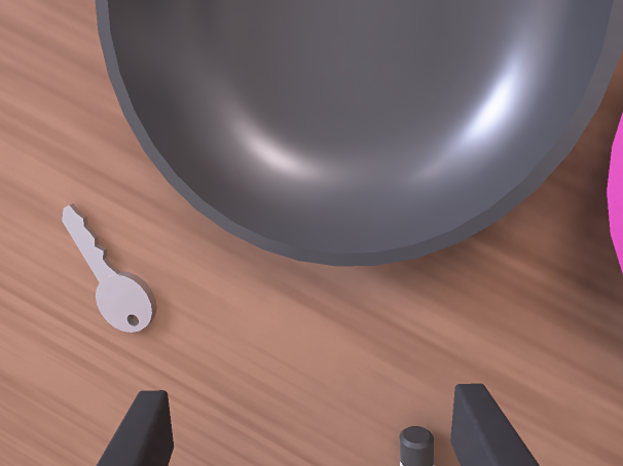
How much more must the gripper move forward for its fingers to be level with the bowl seen at <359, 112>?
[A] 45 millimeters
[B] 80 millimeters
[C] 25 millimeters
Answer:
C
The bowl seen at <359, 112> sits on which side of the fingers, left or right?
[A] right
[B] left
Answer:
A
Determine the displacement, expressed in the gripper frame, that brings the fingertips to the key.
[A] left: 57 millimeters; up: 11 millimeters; forward: 48 millimeters
[B] right: 57 millimeters; up: 11 millimeters; forward: 48 millimeters
Answer:
A
In the end effector frame, what up/down move lines me up with the surface at <2, 103>?
[A] down: 62 millimeters
[B] up: 62 millimeters
Answer:
B
